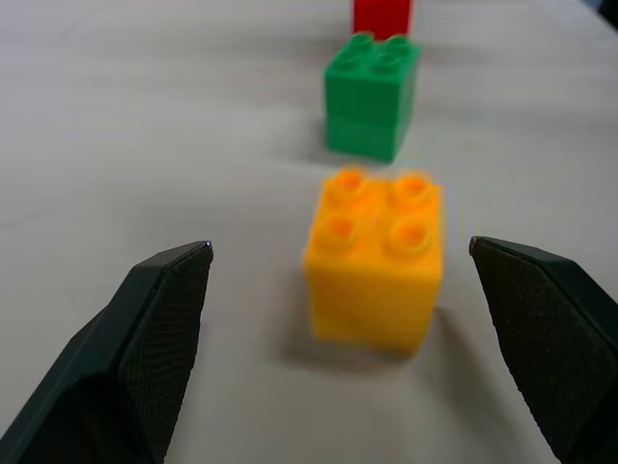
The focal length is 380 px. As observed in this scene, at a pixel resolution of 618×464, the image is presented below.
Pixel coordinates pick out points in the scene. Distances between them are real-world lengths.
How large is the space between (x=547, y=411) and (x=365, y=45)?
5.49 inches

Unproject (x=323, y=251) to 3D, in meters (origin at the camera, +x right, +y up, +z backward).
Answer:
(0.003, -0.004, -0.088)

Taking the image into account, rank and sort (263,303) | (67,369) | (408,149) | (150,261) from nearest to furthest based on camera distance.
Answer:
(67,369) < (150,261) < (263,303) < (408,149)

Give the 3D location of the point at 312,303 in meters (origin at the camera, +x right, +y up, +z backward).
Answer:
(0.001, -0.018, -0.095)

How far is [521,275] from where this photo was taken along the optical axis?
0.079m

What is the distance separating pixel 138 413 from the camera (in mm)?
59

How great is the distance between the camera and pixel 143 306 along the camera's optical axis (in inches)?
2.53

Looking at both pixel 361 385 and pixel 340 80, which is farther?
pixel 340 80

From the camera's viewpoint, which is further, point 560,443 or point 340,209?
point 340,209

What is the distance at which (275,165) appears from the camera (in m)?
0.166

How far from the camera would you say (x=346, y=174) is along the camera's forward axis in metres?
0.105

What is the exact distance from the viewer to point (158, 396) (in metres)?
0.066

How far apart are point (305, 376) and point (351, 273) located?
0.112 ft

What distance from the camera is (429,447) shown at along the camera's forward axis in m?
0.086

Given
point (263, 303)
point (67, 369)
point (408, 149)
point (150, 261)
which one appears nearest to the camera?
point (67, 369)

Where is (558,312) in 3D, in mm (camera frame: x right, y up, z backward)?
(44, -14, -67)

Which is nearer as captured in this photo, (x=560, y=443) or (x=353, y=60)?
(x=560, y=443)

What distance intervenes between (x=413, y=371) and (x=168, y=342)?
0.063 meters

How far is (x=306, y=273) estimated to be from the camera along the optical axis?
0.290 feet

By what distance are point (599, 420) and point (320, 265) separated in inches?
2.18

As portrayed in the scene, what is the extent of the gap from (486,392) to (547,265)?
1.56 inches

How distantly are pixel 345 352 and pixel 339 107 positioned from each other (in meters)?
0.096

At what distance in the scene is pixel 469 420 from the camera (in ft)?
0.293
